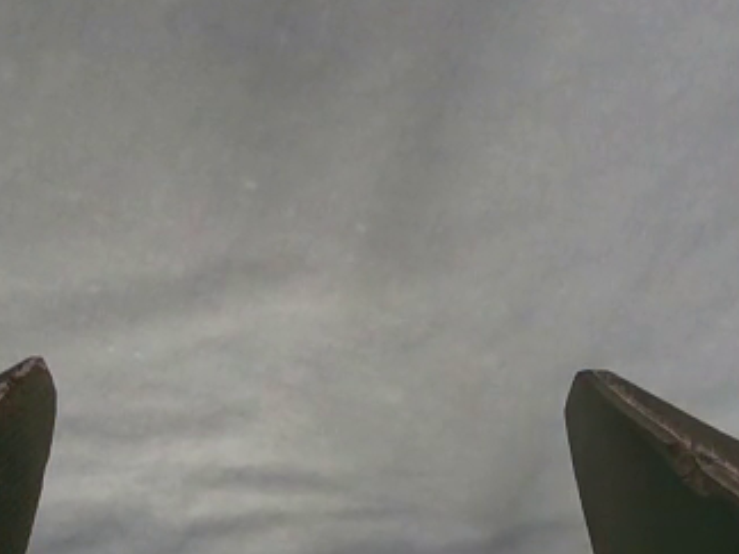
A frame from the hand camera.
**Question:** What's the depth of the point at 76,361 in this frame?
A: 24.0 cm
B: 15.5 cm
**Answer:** A

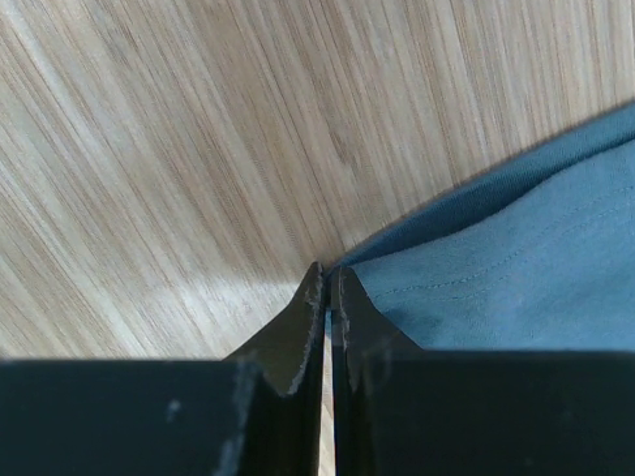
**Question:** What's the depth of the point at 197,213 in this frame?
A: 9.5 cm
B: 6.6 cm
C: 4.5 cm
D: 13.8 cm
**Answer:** D

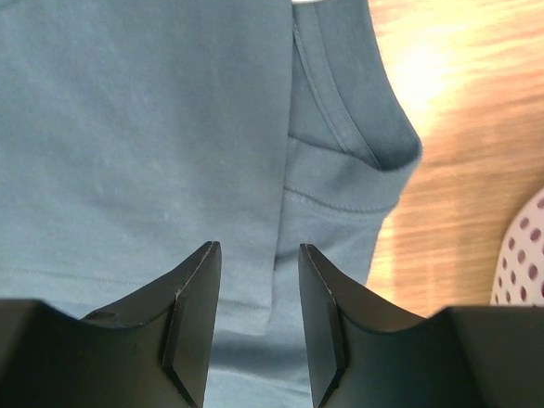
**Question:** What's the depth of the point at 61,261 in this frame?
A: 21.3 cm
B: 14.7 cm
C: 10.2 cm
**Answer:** A

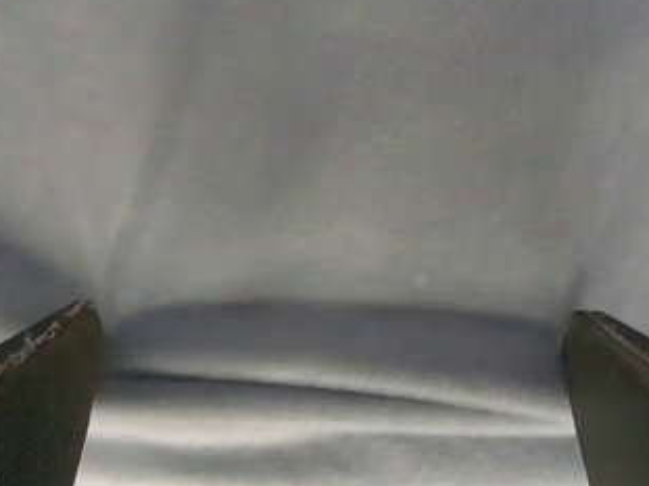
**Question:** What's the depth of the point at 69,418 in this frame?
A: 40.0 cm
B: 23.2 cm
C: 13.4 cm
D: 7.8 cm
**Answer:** C

